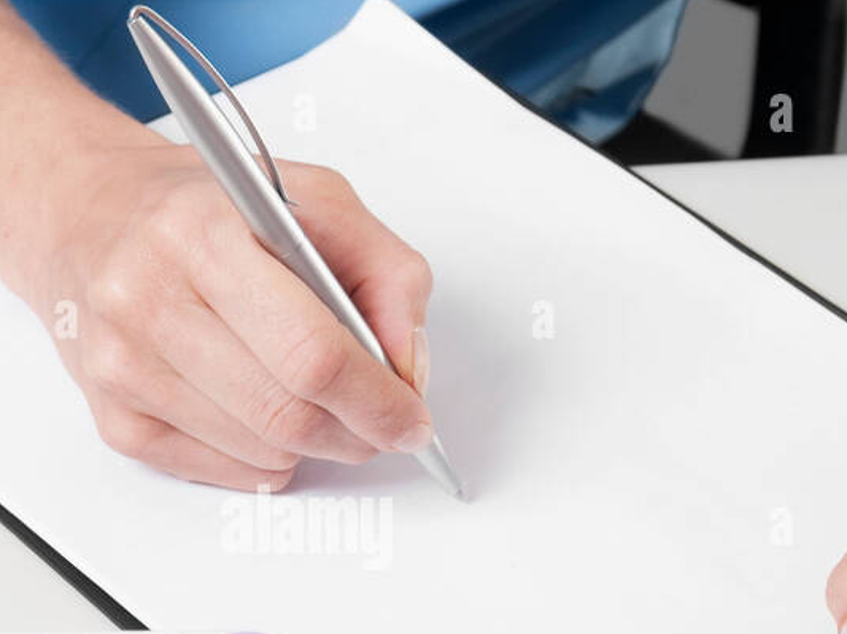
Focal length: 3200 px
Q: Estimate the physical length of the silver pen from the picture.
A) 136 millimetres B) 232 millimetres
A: A
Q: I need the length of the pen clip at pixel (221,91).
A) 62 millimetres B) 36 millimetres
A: A
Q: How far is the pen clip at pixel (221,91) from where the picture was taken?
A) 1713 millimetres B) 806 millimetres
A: B
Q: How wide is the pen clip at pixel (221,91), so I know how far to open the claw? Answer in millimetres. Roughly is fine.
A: 4 millimetres
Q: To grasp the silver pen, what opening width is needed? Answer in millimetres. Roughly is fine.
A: 12 millimetres
